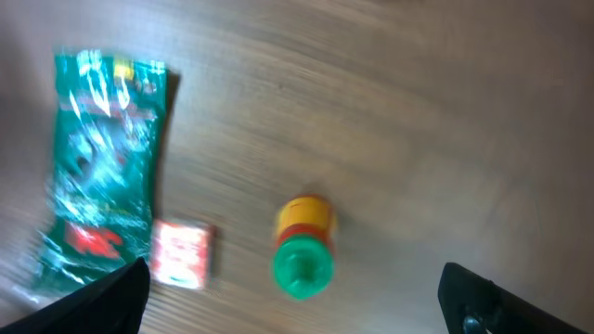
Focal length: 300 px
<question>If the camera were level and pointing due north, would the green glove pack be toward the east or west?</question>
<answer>West.</answer>
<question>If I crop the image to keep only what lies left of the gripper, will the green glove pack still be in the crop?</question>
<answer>Yes.</answer>
